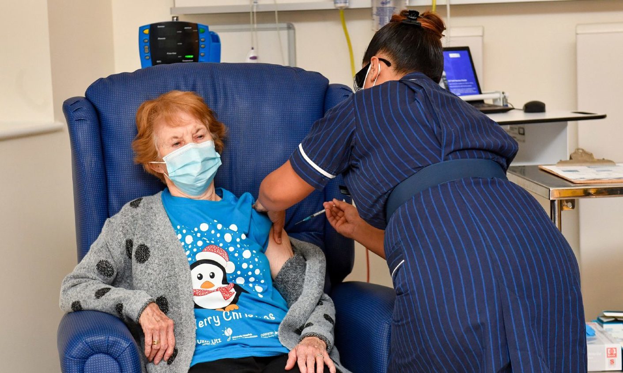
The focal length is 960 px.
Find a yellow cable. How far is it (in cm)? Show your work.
Pixel: (348, 41)
Edge pixels: (341, 9), (354, 75)
Size in pixels = sqrt((354 - 341)^2 + (75 - 9)^2) = 67 px
Real size ≈ 25.5 cm
Distance = focal length * real size / size in pixels = 960 * 25.5 / 67 = 365.4 cm
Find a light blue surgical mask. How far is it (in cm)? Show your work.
Pixel: (192, 167)
Edge pixels: (171, 180), (217, 152)
Size in pixels = sqrt((217 - 171)^2 + (180 - 152)^2) = 54 px
Real size ≈ 13.2 cm
Distance = focal length * real size / size in pixels = 960 * 13.2 / 54 = 234.7 cm
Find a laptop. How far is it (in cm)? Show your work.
Pixel: (465, 78)
Edge pixels: (443, 48), (490, 113)
Size in pixels = sqrt((490 - 443)^2 + (113 - 48)^2) = 80 px
Real size ≈ 28.7 cm
Distance = focal length * real size / size in pixels = 960 * 28.7 / 80 = 344.4 cm
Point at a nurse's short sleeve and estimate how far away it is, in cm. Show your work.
Pixel: (326, 146)
Edge pixels: (306, 181), (352, 98)
Size in pixels = sqrt((352 - 306)^2 + (181 - 98)^2) = 95 px
Real size ≈ 21.5 cm
Distance = focal length * real size / size in pixels = 960 * 21.5 / 95 = 217.3 cm
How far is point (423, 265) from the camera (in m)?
2.034
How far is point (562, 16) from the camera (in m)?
3.652
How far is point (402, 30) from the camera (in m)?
2.241
